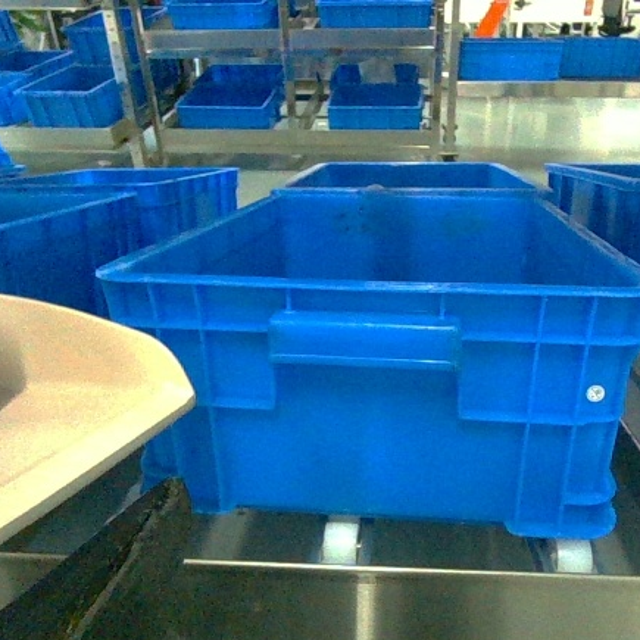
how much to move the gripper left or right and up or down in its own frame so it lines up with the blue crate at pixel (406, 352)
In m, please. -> right by 0.006 m and down by 0.076 m
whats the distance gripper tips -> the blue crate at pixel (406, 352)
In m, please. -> 0.203 m
